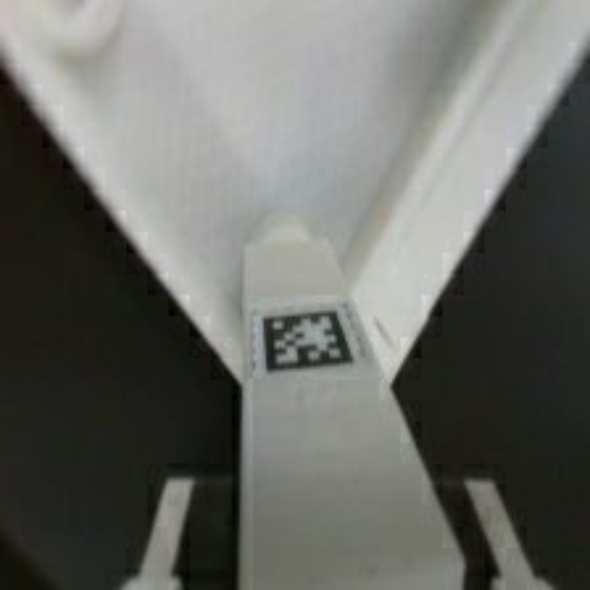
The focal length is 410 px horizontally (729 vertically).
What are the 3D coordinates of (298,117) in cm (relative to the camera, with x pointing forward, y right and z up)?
(17.7, 0.0, 4.1)

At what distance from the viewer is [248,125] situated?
17.5 centimetres

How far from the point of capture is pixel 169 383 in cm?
18.7

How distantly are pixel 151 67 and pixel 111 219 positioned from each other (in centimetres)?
3.9

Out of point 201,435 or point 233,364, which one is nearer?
point 233,364

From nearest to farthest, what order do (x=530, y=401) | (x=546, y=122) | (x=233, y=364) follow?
(x=233, y=364) → (x=546, y=122) → (x=530, y=401)

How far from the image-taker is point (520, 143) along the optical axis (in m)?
0.163

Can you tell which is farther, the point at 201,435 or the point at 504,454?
the point at 504,454

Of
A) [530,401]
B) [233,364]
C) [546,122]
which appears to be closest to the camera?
[233,364]

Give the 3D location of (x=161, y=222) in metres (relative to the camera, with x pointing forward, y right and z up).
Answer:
(0.173, -0.057, 0.016)

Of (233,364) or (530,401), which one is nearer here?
(233,364)

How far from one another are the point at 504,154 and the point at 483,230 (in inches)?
1.37

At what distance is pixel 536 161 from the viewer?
0.632ft

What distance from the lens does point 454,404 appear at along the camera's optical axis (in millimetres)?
206

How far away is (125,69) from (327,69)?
0.082 m

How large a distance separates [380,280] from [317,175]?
39mm

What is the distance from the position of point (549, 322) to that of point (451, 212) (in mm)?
80

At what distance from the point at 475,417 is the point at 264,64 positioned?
140 millimetres

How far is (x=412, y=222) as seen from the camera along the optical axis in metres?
0.164

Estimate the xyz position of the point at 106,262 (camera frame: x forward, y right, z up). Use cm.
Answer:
(17.7, -8.2, 0.7)

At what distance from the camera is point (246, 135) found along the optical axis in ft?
0.575

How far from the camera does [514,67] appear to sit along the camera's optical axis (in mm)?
159

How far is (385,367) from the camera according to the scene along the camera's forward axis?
171mm
